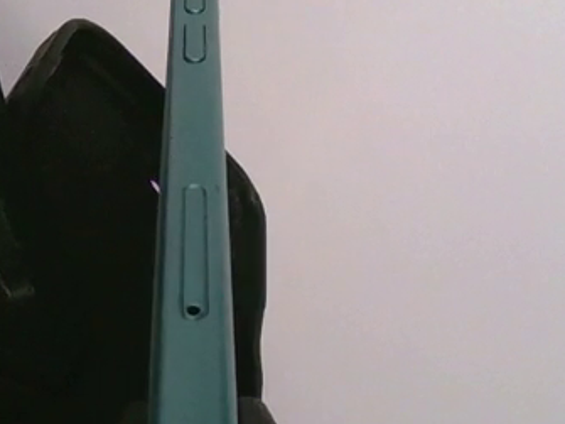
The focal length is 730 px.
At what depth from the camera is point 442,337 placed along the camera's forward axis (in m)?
0.496

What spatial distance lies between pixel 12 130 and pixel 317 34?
352mm

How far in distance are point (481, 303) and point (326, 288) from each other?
100 millimetres

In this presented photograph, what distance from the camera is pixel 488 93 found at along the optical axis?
434mm

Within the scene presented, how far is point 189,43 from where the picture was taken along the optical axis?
115mm

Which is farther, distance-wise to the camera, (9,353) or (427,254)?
(427,254)

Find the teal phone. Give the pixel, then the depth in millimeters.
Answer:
[191,286], 84 millimeters

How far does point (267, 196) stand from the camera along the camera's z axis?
0.497 m

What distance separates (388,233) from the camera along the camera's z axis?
48.2cm

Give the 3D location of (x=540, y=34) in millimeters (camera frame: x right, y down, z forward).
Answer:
(140, -97, 415)

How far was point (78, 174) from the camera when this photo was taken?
0.152 meters

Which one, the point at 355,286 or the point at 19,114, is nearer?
the point at 19,114

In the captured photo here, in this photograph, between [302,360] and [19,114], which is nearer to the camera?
[19,114]

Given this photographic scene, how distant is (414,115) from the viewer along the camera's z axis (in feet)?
1.476

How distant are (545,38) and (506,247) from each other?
0.126 metres

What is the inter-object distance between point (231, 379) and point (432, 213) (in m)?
0.403

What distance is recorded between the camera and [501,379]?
49.5 cm

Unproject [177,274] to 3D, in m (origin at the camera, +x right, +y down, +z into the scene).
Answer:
(-0.013, 0.007, 0.086)
